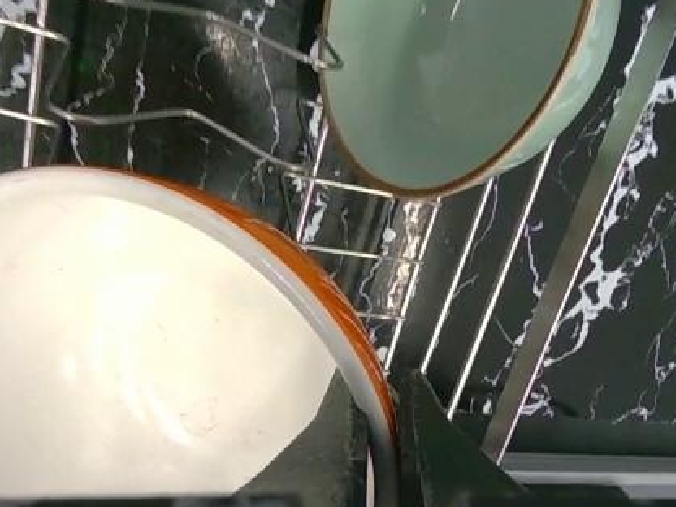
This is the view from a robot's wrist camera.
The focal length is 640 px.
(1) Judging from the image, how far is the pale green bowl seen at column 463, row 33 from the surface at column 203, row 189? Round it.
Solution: It comes to 14 cm.
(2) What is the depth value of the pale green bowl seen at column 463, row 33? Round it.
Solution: I'd estimate 23 cm.
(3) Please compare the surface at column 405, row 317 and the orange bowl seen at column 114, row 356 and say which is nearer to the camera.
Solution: The orange bowl seen at column 114, row 356 is closer.
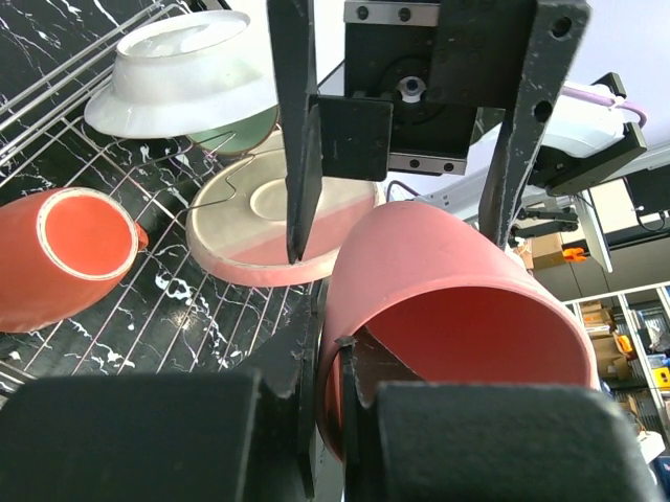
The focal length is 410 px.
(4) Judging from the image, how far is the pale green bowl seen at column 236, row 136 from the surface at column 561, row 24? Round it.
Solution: It comes to 36 cm.
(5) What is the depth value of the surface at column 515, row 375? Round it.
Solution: I'd estimate 14 cm.
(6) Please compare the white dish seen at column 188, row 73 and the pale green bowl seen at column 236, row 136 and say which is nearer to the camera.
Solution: The white dish is closer.
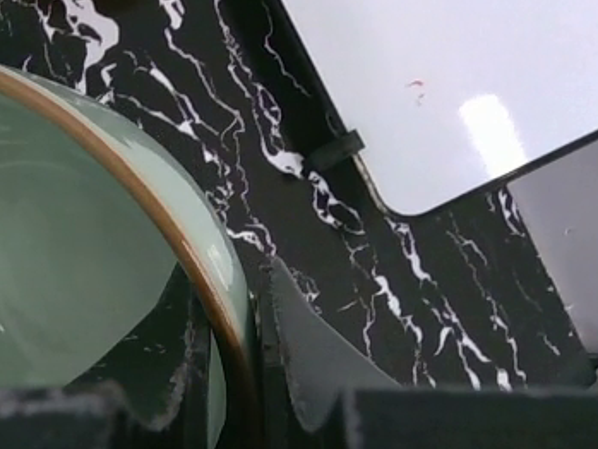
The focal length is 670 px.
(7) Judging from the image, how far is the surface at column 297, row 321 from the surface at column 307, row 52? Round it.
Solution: It comes to 32 cm.
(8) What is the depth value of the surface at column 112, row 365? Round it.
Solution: I'd estimate 9 cm.
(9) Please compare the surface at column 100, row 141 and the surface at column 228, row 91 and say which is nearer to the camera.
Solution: The surface at column 100, row 141 is closer.
